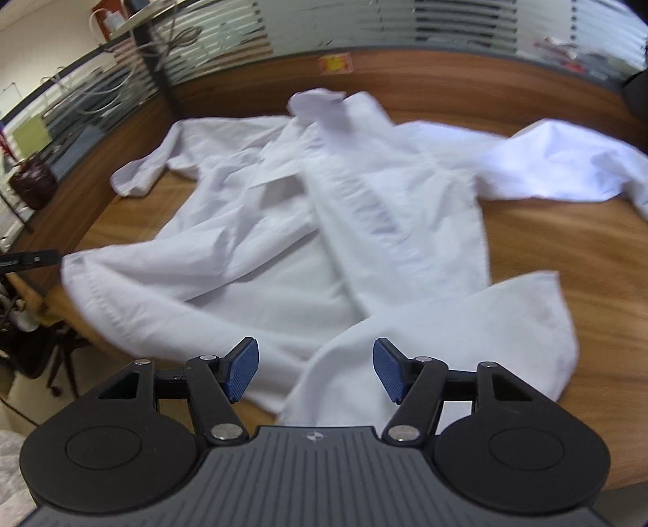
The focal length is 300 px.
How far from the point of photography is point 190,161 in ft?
1.77

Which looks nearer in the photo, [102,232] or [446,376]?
[446,376]

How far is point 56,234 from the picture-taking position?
17.09 inches

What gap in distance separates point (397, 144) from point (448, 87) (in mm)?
222

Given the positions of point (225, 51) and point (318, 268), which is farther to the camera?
point (225, 51)

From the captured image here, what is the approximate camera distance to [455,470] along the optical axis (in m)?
0.04

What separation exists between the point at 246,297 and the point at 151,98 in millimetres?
650

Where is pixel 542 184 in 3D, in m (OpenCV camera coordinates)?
(0.326, -0.120, 0.320)

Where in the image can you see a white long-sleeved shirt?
(324, 211)

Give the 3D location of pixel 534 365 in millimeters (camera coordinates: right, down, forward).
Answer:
(179, 78, 184)

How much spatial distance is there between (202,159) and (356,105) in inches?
12.14

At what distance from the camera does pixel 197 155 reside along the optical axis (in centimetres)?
53.5

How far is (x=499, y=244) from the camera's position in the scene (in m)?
0.30

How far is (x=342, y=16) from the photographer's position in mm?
394

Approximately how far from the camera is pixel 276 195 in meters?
0.41

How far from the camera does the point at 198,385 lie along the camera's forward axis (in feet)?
0.24

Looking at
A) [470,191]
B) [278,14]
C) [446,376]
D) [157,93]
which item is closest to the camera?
[446,376]

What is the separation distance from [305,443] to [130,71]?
2.733 ft
